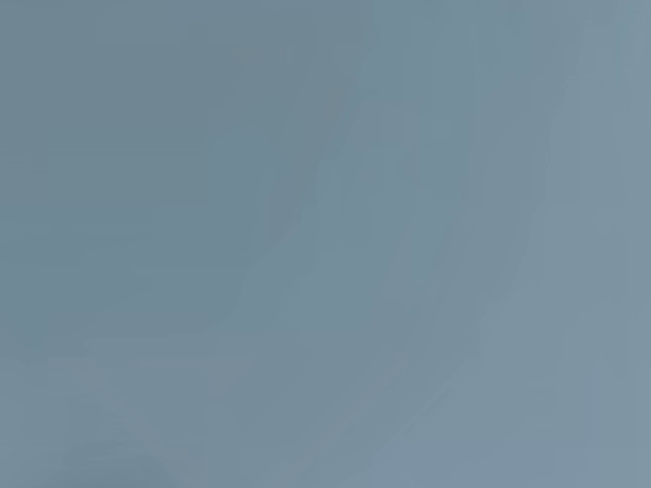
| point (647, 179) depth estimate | 36.7 centimeters |
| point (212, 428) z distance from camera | 36.6 centimeters |
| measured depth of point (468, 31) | 36.3 centimeters |
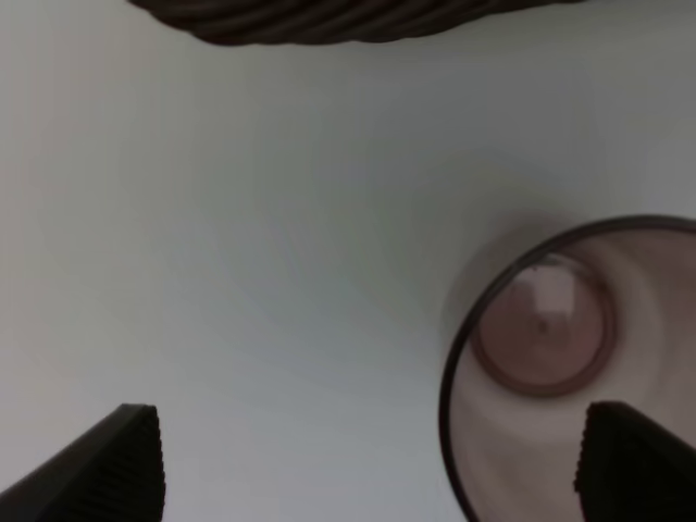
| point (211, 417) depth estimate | 22.9 centimeters |
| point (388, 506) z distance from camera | 22.4 centimeters |
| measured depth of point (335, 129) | 21.6 centimeters |
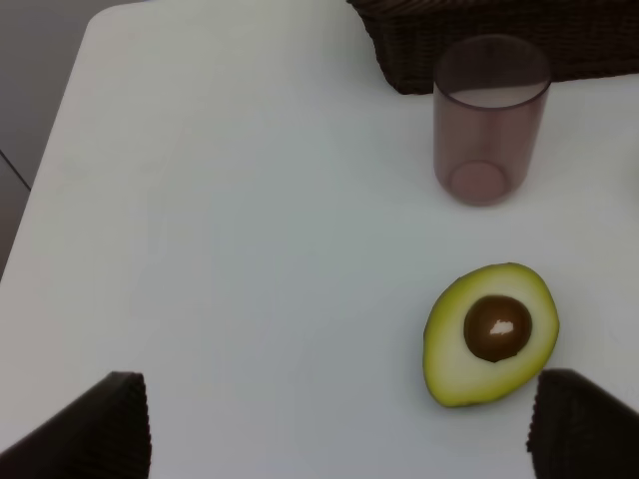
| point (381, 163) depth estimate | 41.5 centimeters |
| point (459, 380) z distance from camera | 29.0 centimeters |
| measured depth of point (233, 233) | 39.5 centimeters |
